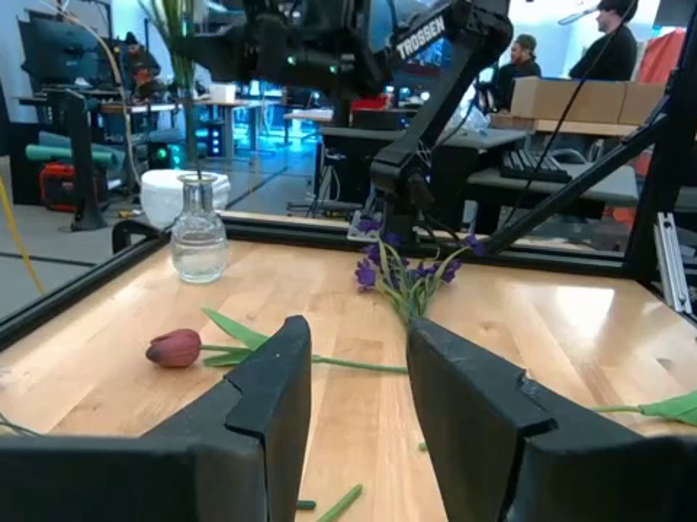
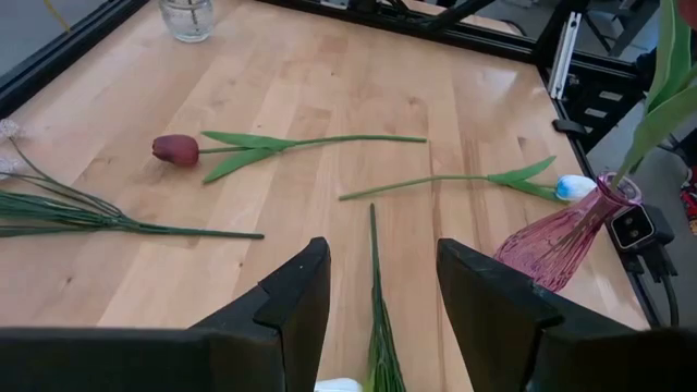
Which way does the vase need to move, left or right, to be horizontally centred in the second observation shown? left
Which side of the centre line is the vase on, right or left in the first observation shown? left
